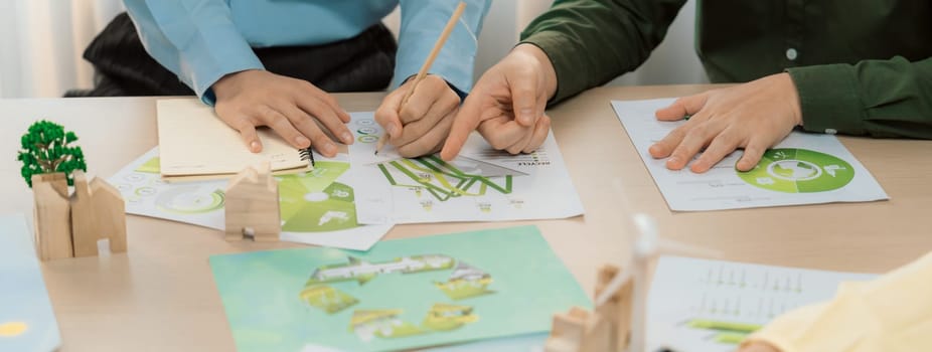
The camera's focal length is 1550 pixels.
Need depth of the wooden block at (x=51, y=216) from the camera. I need it in m. A rough figure will do. 1.4
For the shirt cuff at (x=829, y=99), is its width over 0.2 meters? Return a boolean. False
